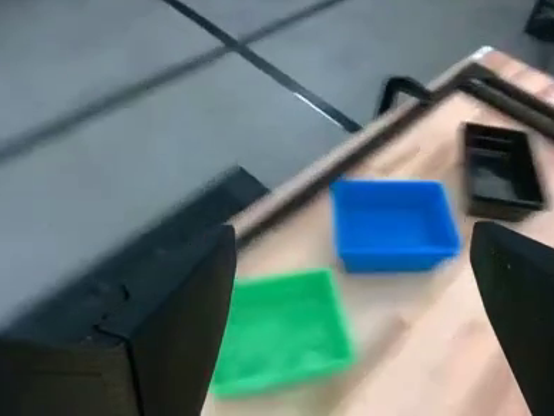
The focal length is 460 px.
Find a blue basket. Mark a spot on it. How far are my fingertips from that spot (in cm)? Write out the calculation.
Where the fingertips would meet: pixel (353, 245), depth ≈ 11.0 cm
Blue basket: pixel (396, 232), depth ≈ 65.4 cm
Forward = object depth − fingertip depth = 65.4 − 11.0 = 54.4 cm
Right of the fingertips ≈ 11.1 cm
Down from the fingertips ≈ 7.8 cm
Total distance = √(forward² + right² + down²) = √(54.4² + 11.1² + 7.8²) = 56.1 cm
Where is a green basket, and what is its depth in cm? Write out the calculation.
Location: (285, 345)
Edge pixels: (259, 278), (286, 383)
Size in the image = √((286 − 259)² + (383 − 278)²) = 108 px
Actual size ≈ 12.0 cm
Depth = focal length × actual size ÷ size in the image = 460 × 12.0 ÷ 108 = 51.1 cm
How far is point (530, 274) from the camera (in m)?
0.081
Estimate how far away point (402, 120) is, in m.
0.831
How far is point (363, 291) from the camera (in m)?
0.604
